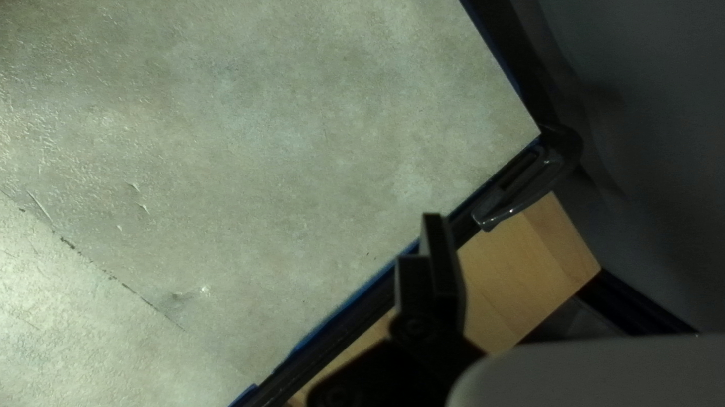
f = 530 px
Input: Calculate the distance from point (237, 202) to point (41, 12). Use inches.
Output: About 6.2 inches
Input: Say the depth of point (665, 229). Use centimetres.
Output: About 50.9 centimetres
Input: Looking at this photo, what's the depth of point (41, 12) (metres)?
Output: About 0.306 metres
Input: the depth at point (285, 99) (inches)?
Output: About 14.1 inches
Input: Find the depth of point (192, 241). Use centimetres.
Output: About 37.3 centimetres
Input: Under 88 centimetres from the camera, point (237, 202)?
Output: Yes
